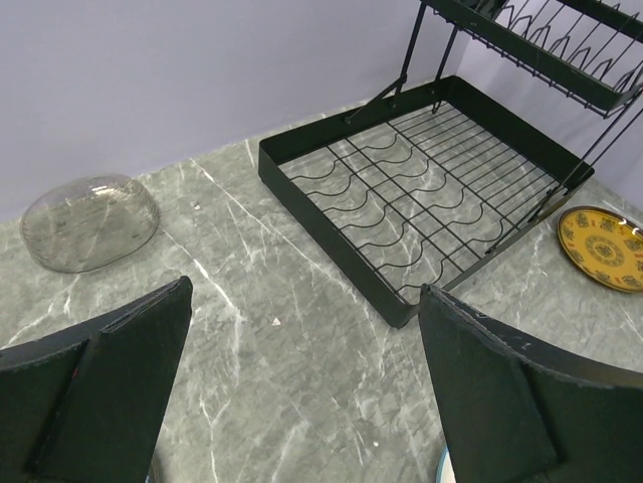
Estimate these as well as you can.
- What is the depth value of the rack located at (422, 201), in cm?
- 55.4 cm
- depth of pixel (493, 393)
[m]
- 0.085 m
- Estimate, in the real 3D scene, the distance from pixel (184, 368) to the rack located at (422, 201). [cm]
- 37.3 cm
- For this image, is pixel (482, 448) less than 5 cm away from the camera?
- no
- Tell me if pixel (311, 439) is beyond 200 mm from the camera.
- yes
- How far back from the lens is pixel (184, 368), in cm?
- 39.4 cm
